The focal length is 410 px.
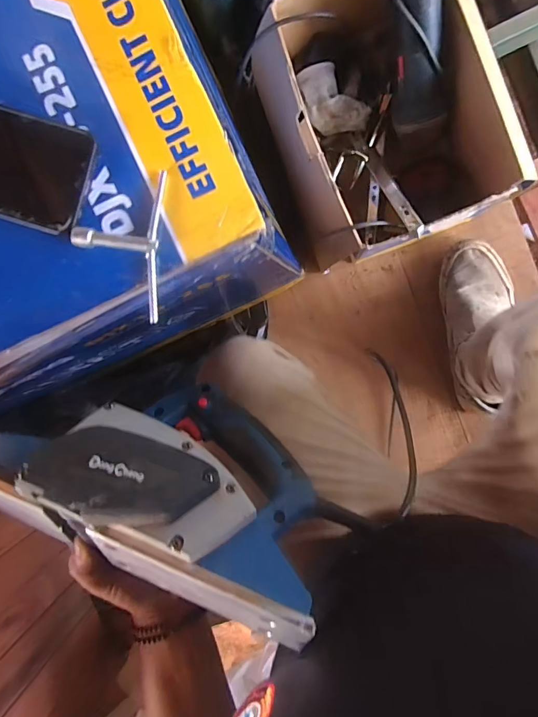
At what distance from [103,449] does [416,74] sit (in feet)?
1.928

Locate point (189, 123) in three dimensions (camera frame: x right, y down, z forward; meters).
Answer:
(-0.058, -0.172, 0.298)

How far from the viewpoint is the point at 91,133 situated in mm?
301

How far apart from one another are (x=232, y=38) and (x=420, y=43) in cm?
31.6

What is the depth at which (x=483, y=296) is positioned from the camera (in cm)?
64.1

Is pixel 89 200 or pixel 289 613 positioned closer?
pixel 289 613

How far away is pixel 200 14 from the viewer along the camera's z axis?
0.651 metres

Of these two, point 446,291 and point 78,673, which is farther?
point 78,673

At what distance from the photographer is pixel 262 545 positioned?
27.4cm

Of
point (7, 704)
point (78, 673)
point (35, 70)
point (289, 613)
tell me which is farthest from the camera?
point (78, 673)

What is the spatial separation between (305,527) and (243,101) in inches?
25.45

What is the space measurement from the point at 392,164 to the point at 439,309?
248mm

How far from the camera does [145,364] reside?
2.474ft

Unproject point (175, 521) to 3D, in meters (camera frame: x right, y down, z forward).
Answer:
(-0.059, 0.102, 0.263)

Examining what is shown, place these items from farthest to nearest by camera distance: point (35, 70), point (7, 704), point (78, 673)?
1. point (78, 673)
2. point (7, 704)
3. point (35, 70)

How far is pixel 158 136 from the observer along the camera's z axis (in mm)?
299

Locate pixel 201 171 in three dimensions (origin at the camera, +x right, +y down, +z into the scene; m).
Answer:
(-0.050, -0.137, 0.300)

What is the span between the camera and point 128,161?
0.992ft

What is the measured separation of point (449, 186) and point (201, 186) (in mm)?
483

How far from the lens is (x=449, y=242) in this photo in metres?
0.678

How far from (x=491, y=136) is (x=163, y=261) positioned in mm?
467

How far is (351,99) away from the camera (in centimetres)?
59.0
